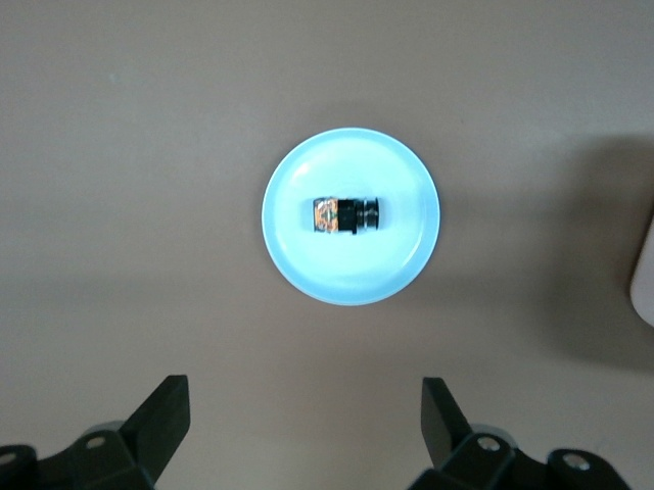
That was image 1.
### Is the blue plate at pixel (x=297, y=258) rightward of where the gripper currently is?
no

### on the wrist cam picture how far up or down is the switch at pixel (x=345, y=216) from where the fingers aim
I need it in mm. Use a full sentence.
Relative to where the jaws point in the wrist view, the switch at pixel (x=345, y=216) is 74 millimeters up.

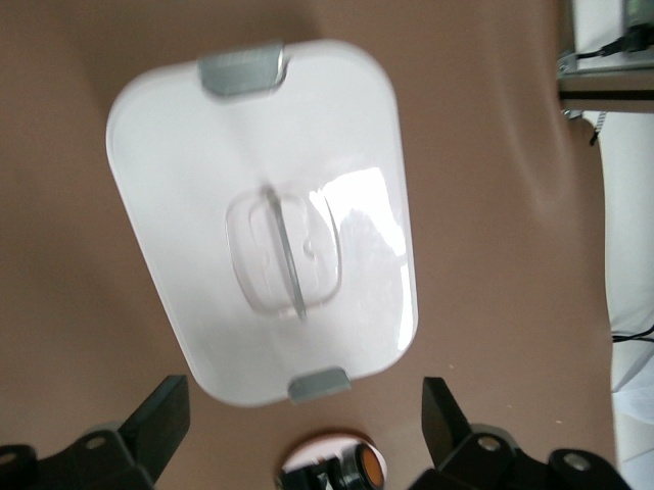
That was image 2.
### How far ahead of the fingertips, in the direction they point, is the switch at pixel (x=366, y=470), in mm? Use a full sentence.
The along-axis distance from the fingertips to the switch at pixel (x=366, y=470) works out to 128 millimeters.

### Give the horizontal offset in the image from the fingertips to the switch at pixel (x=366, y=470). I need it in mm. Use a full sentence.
To line the gripper up with the switch at pixel (x=366, y=470), it needs to move 38 millimeters to the right.

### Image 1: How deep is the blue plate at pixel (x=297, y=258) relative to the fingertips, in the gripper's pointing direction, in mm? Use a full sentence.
The gripper's remaining advance to be level with the blue plate at pixel (x=297, y=258) is 278 millimeters.

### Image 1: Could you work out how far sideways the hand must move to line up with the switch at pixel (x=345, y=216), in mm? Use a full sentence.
For the fingers to line up with the switch at pixel (x=345, y=216), the hand should shift 26 millimeters to the right.

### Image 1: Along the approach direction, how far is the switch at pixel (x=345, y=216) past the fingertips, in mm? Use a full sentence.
The axial distance from the jaws to the switch at pixel (x=345, y=216) is 247 millimeters.

